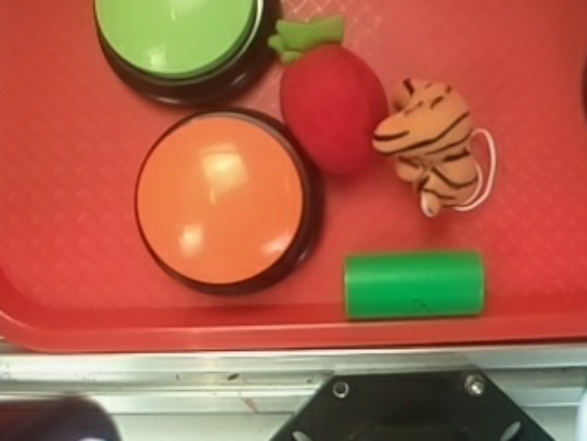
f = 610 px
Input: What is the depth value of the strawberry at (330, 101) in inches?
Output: Along the camera's viewing axis, the strawberry at (330, 101) is 10.4 in out.
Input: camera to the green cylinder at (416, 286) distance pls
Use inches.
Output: From the viewpoint of this photo, the green cylinder at (416, 286) is 10.8 in away.
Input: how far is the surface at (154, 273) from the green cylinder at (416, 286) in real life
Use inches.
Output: distance from the green cylinder at (416, 286) to the surface at (154, 273) is roughly 5.1 in
